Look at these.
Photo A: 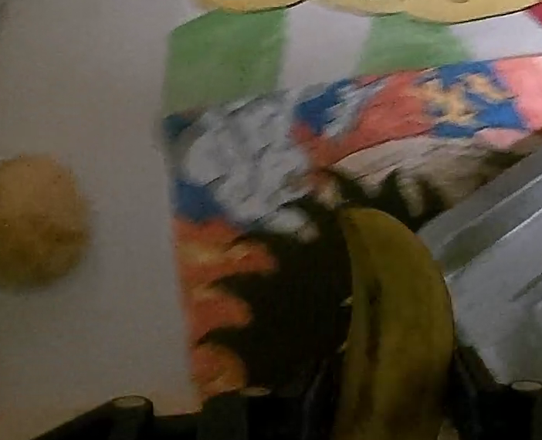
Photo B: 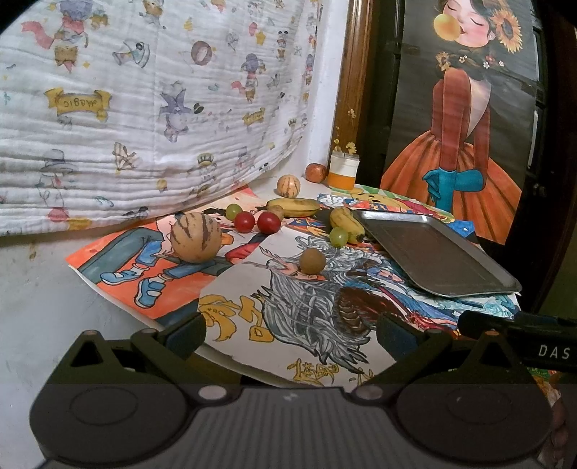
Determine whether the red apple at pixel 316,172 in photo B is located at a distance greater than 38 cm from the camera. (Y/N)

Y.

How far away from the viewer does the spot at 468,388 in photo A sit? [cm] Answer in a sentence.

The depth at the spot at 468,388 in photo A is 11.3 cm.

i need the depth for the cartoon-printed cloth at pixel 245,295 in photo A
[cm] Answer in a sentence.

The camera sees the cartoon-printed cloth at pixel 245,295 in photo A at a depth of 23.5 cm.

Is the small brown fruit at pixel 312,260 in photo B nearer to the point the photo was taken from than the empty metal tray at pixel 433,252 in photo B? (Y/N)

Y.

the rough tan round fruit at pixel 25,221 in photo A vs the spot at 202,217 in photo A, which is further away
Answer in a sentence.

Between the rough tan round fruit at pixel 25,221 in photo A and the spot at 202,217 in photo A, the greater distance from the camera belongs to the spot at 202,217 in photo A.

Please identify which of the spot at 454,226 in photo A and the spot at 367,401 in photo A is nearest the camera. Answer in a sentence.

Checking the spot at 454,226 in photo A against the spot at 367,401 in photo A, the one with less depth is the spot at 367,401 in photo A.

